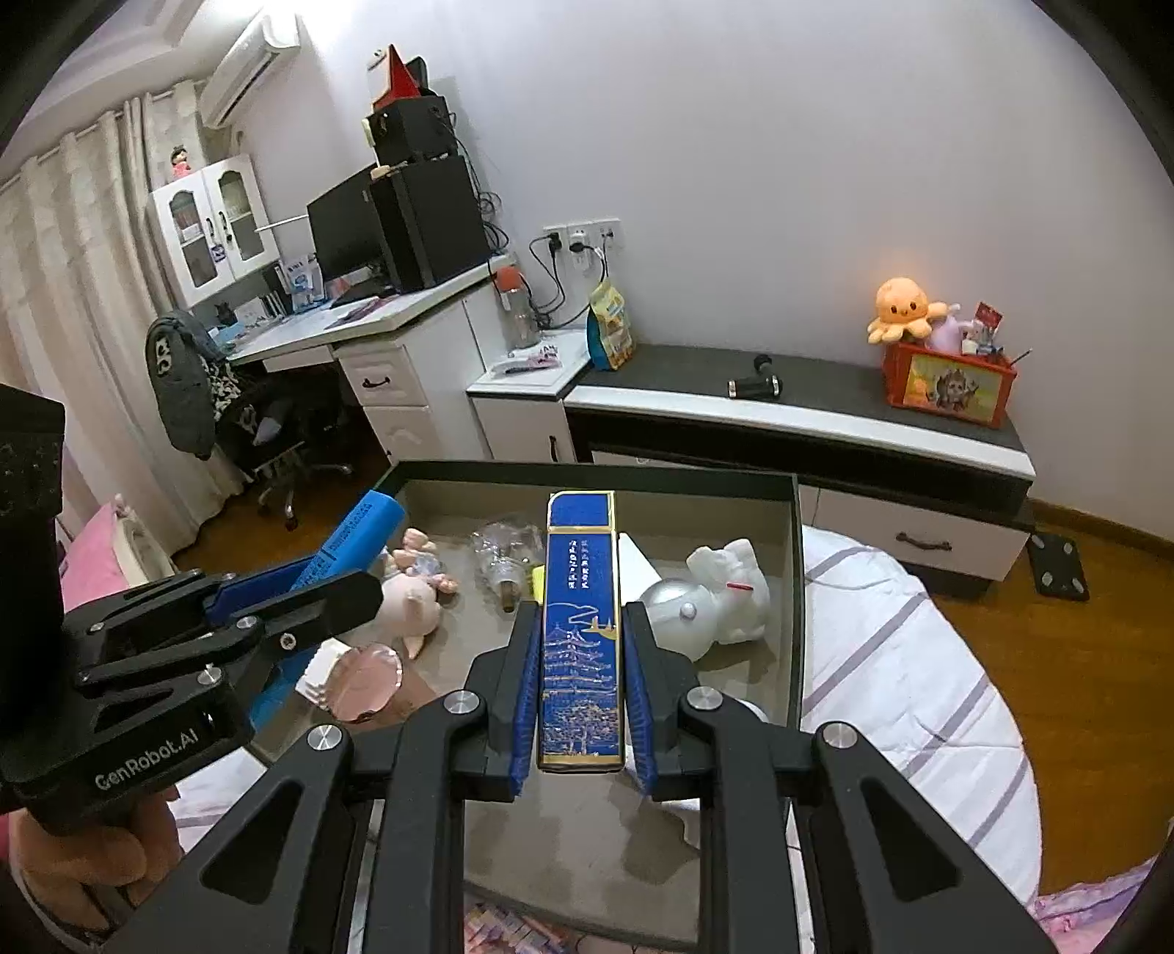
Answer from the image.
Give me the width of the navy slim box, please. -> Approximately 18 mm
